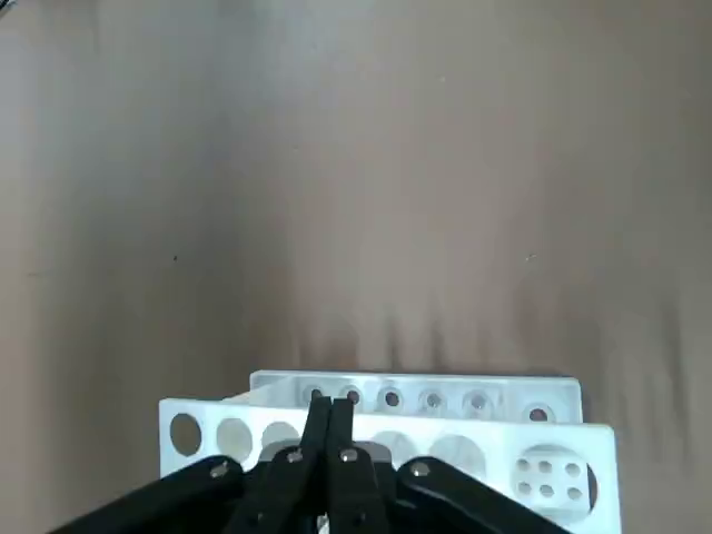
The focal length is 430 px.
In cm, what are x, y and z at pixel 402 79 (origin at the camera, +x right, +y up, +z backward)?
(3.1, 13.1, -29.7)

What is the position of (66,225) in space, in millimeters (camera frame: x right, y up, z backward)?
(-279, 42, -410)

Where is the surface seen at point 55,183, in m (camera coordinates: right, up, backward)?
(-0.297, 0.084, -0.419)

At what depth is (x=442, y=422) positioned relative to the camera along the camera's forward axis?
0.181m

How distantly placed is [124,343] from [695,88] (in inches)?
17.51

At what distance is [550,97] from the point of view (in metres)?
0.262

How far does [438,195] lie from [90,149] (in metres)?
0.335

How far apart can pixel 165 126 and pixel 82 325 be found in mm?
197

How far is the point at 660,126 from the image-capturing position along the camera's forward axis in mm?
240

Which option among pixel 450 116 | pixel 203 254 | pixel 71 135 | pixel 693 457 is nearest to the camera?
pixel 693 457

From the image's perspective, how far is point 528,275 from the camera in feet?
0.855

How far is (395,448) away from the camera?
0.188 metres

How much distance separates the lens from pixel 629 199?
244 mm

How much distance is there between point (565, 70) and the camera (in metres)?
0.259

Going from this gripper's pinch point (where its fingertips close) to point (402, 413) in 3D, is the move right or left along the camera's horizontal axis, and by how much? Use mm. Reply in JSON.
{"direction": "right", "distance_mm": 37}

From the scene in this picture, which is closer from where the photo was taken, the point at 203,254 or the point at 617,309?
the point at 617,309

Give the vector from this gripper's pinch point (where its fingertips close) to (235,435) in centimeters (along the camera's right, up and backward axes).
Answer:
(-5.4, -3.1, -6.4)

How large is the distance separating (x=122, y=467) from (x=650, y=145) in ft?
1.492

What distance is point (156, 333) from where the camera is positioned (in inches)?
14.22

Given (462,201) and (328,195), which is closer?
(462,201)

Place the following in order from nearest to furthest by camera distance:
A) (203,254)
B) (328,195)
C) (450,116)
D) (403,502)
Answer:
(403,502), (450,116), (328,195), (203,254)

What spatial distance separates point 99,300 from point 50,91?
22.4 centimetres

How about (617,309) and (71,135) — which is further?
(71,135)

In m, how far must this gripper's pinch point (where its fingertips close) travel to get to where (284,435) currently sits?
0.065

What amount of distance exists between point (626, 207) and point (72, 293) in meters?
0.453

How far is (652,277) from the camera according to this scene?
0.238m

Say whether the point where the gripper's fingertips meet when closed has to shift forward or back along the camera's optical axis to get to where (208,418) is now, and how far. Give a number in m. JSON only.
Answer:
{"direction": "forward", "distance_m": 0.068}
